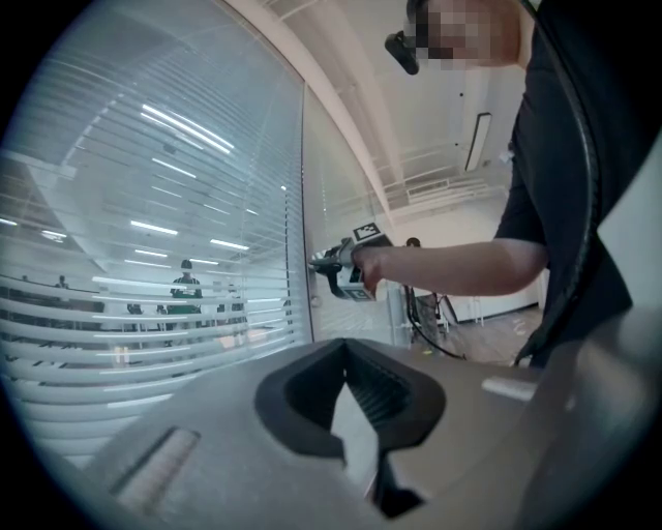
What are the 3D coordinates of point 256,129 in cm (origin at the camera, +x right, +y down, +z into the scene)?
(-21.1, -34.8, 31.2)

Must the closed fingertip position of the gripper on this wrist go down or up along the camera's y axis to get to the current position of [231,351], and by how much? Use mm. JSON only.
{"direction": "down", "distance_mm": 90}

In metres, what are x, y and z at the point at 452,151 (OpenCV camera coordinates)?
(2.072, -1.967, 2.055)

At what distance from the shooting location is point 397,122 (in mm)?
1713

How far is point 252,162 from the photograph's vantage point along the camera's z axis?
30.2cm

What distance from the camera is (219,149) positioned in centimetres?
22.7

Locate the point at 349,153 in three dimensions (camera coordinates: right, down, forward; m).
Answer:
(0.106, -0.889, 1.134)

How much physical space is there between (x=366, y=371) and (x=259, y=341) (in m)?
0.25

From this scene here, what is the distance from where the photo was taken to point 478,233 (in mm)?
2556

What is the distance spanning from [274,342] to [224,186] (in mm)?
314

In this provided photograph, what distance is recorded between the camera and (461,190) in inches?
97.97

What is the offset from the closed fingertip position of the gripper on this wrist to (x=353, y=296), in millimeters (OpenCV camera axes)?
(27, 18, 204)

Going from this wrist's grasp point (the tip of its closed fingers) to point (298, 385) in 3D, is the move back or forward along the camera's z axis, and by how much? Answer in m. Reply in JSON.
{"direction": "back", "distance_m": 0.049}

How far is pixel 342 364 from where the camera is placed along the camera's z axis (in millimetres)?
95

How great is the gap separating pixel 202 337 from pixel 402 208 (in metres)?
3.57

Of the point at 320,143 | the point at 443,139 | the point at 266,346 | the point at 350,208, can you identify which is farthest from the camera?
the point at 443,139

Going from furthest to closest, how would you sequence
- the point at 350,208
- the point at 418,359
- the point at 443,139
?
the point at 443,139
the point at 350,208
the point at 418,359

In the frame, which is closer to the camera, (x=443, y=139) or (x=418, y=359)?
(x=418, y=359)

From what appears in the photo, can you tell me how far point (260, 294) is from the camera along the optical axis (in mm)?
276

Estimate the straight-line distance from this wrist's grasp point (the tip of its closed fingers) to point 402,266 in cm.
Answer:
19.1

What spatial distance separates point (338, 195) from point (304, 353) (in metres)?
0.75

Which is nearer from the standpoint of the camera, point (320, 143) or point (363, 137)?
point (320, 143)

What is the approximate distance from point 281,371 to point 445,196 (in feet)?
12.10

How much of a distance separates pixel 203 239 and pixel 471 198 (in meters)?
3.95

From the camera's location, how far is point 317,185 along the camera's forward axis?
0.54 metres

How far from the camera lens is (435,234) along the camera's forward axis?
117.33 inches
